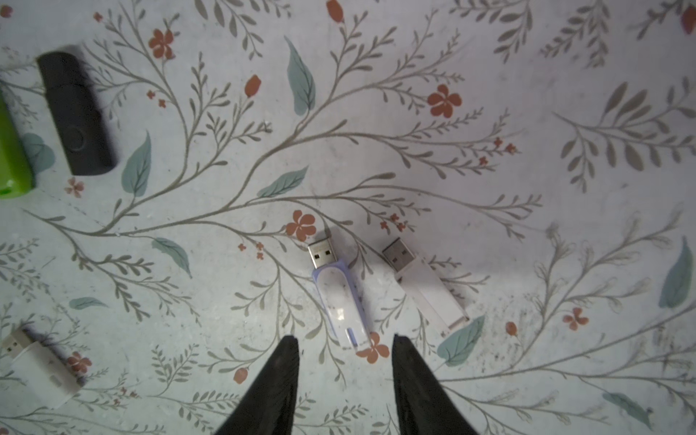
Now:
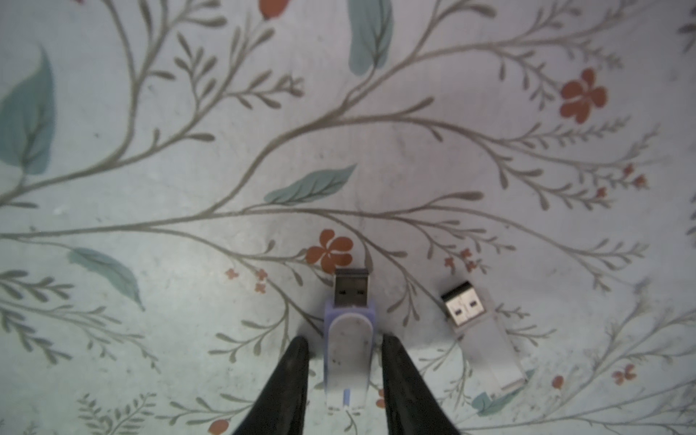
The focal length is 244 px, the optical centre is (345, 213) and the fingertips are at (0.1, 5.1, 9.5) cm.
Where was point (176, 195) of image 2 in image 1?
[209, 199]
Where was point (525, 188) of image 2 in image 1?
[424, 165]
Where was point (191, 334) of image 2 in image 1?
[219, 294]
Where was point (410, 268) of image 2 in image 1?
[357, 233]
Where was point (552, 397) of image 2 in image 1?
[512, 345]
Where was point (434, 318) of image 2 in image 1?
[384, 271]
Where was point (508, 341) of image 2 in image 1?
[445, 285]
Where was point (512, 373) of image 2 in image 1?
[453, 311]
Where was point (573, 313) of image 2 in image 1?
[499, 260]
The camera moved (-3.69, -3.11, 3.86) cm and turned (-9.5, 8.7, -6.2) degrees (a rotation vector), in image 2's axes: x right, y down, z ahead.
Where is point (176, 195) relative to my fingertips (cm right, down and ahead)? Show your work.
In image 1: (209, 199)
Lens distortion: small
Corrected for the turn = (209, 199) rotated by (9.5, -8.7, 6.2) degrees = (155, 135)
Shift in y = 135 - 195 = -60 px
Pixels from centre = 135 - 213 = -78 px
Depth = (focal length * move down - pixels from centre * move ahead) / shift = (244 * (-3.11) - (-78) * 3.86) / (-60) = (-758.84 - (-301.08)) / (-60) = -457.76 / (-60) = 7.6 cm
Right of the camera = (x - centre x) * depth / focal length = (176 - 345) * 7.6 / 244 = -5.3 cm
Down from the camera = (y - centre y) * depth / focal length = (195 - 213) * 7.6 / 244 = -0.6 cm
Offset = (right, down, depth) - fingertips = (-5.3, -0.6, 7.6) - (0.1, 5.1, 9.5) = (-5.4, -5.7, -1.9) cm
Would closing now pinch that exact spot? no
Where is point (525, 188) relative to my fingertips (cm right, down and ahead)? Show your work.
In image 1: (424, 165)
Lens distortion: small
Corrected for the turn = (424, 165) rotated by (9.5, -8.7, 6.2) degrees = (394, 131)
Shift in x = 394 - 525 = -131 px
Pixels from centre = 394 - 345 = 49 px
Depth = (focal length * move right - pixels from centre * move ahead) / shift = (244 * (-3.69) - 49 * 3.86) / (-131) = (-900.36 - 189.14) / (-131) = -1089.5 / (-131) = 8.3 cm
Right of the camera = (x - centre x) * depth / focal length = (525 - 345) * 8.3 / 244 = 6.1 cm
Down from the camera = (y - centre y) * depth / focal length = (188 - 213) * 8.3 / 244 = -0.9 cm
Offset = (right, down, depth) - fingertips = (6.1, -0.9, 8.3) - (0.1, 5.1, 9.5) = (6.0, -6.0, -1.2) cm
Would closing now pinch that exact spot? no
